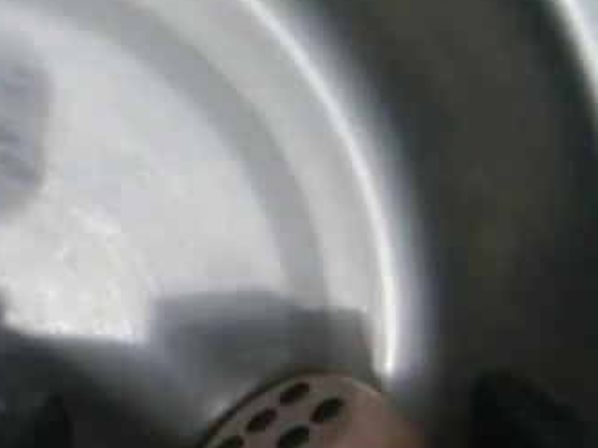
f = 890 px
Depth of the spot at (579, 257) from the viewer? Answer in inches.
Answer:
4.8
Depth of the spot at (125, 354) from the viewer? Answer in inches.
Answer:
5.2
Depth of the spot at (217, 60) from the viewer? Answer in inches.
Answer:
5.4
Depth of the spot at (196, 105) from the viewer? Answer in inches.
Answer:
5.3
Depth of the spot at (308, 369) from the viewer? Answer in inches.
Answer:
5.6
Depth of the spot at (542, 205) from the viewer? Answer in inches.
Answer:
4.9
